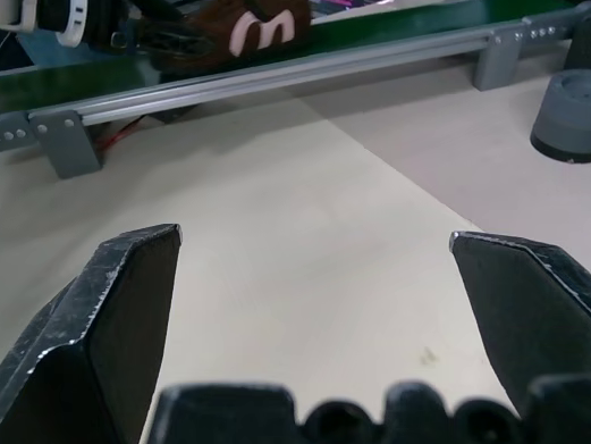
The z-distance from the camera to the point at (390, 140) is 17.3 in.
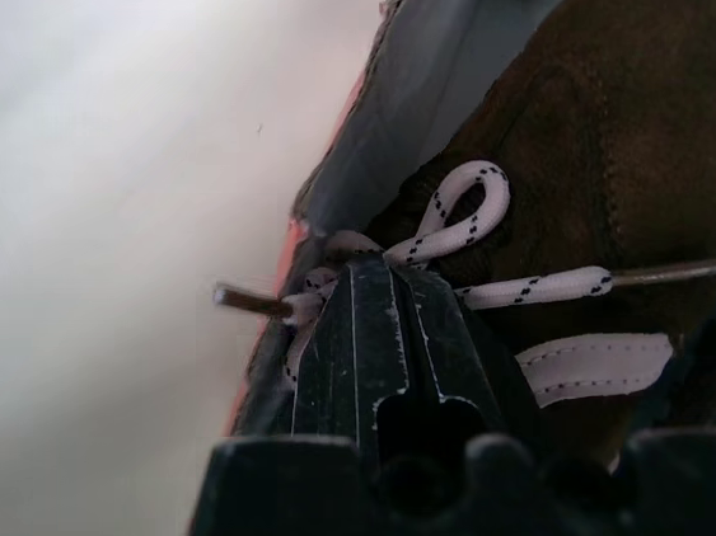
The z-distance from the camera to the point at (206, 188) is 6.8 in.
